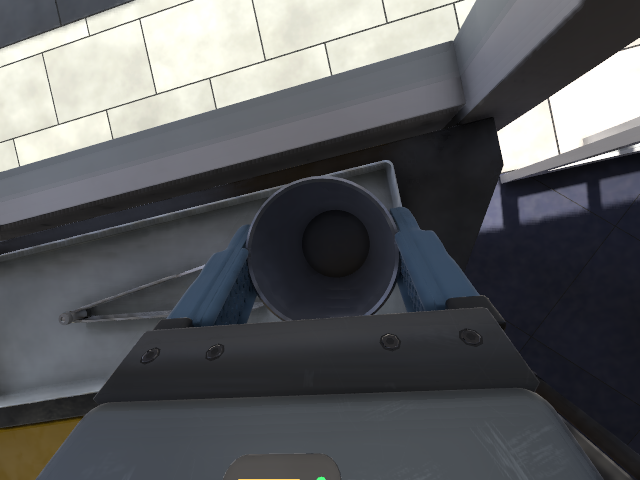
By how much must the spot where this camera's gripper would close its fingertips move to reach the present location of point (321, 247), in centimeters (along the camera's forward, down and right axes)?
(12.1, 1.1, -0.1)

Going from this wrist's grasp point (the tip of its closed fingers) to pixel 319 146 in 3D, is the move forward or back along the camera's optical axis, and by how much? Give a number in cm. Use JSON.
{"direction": "forward", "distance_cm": 14.6}

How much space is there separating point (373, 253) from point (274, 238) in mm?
95

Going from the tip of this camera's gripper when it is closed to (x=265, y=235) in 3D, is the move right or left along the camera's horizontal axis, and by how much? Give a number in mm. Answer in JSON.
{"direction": "left", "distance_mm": 35}

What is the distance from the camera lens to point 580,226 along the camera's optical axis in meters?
1.106

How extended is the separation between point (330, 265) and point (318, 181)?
159 millimetres

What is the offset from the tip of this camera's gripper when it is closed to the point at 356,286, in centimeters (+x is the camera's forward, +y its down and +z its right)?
(4.3, 3.9, 2.6)

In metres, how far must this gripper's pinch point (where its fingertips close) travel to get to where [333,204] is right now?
0.076

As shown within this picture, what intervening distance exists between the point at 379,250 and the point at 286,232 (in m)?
0.073

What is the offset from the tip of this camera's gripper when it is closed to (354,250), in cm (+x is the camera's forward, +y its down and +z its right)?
(11.7, 1.4, 3.5)

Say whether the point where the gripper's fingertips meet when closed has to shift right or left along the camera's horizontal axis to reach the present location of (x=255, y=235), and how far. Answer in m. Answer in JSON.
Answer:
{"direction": "left", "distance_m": 0.037}

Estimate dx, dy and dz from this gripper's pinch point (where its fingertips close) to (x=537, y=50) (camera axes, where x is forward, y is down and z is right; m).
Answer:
(0.023, -0.132, 0.151)

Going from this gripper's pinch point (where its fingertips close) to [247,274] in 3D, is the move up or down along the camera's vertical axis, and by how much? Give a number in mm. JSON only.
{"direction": "down", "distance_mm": 20}

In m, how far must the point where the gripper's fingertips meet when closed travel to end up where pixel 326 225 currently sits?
0.121

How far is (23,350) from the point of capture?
14.39 inches

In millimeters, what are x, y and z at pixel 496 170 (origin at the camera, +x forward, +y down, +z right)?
(289, -81, 205)

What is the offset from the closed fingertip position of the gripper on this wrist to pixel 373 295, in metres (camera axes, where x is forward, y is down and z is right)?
(-0.013, 0.034, 0.028)

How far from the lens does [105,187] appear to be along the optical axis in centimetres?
31.7

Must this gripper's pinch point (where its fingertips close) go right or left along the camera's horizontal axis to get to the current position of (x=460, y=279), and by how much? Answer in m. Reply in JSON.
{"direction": "right", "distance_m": 0.046}

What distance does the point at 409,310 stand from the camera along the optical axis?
0.107 m
